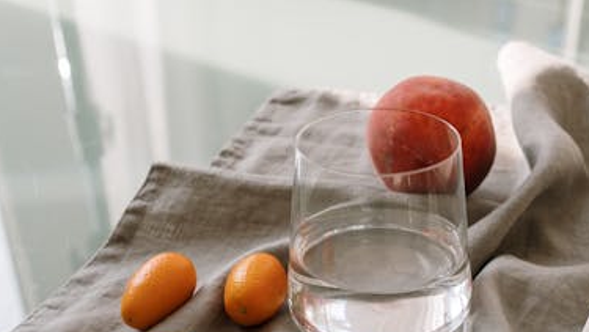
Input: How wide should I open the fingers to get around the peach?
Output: About 6.5 cm.
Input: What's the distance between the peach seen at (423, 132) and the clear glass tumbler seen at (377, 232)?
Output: About 5.4 cm.
